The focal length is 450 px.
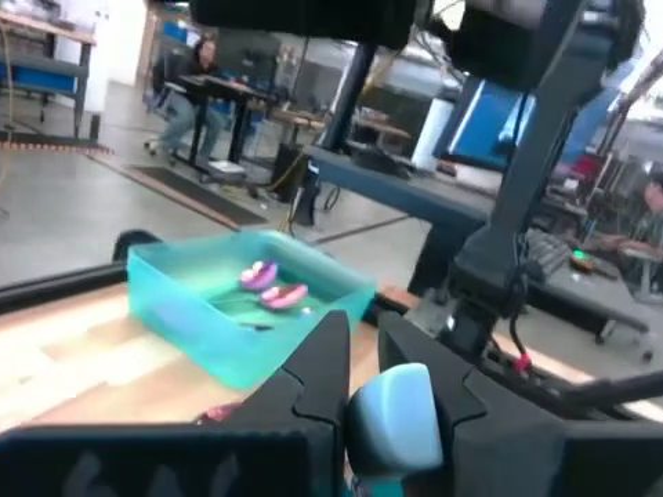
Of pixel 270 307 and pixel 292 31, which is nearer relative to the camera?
pixel 292 31

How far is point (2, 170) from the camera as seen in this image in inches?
119.74

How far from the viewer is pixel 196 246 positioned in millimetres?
540

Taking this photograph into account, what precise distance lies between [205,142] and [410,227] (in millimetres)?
2360

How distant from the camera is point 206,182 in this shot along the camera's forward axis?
4.34 m

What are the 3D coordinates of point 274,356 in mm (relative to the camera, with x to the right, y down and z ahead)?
(-53, 101, 413)

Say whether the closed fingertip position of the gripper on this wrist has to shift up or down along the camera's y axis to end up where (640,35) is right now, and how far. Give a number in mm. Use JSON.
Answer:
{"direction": "up", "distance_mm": 220}

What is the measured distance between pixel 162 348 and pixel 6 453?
41.5 cm

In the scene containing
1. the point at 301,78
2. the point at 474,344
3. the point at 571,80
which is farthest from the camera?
the point at 301,78

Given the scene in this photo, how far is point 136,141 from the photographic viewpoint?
500.2 cm

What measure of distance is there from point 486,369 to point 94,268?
0.48 m

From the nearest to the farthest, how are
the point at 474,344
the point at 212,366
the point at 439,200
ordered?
1. the point at 212,366
2. the point at 474,344
3. the point at 439,200

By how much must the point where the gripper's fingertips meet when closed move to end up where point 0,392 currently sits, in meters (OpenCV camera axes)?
(-0.246, 0.084, 0.204)

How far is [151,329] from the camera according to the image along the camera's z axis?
444 mm

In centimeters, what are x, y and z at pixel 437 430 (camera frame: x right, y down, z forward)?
(1.6, 2.7, 6.6)

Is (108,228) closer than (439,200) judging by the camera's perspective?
No

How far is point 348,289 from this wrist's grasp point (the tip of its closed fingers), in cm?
48.5

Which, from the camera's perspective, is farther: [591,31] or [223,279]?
[223,279]

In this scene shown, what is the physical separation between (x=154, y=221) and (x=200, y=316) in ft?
9.52

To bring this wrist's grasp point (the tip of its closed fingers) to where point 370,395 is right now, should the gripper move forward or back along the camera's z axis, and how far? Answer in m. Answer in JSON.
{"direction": "back", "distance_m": 0.037}

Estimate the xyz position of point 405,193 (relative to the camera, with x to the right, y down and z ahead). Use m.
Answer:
(0.158, -0.117, 0.966)

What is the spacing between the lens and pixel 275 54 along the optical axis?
14.249 feet

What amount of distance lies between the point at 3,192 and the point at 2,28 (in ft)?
3.42

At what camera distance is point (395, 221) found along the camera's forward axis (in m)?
4.93

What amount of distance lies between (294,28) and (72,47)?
5.21 m

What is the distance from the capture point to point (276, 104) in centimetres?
473.3

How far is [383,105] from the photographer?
4.06 m
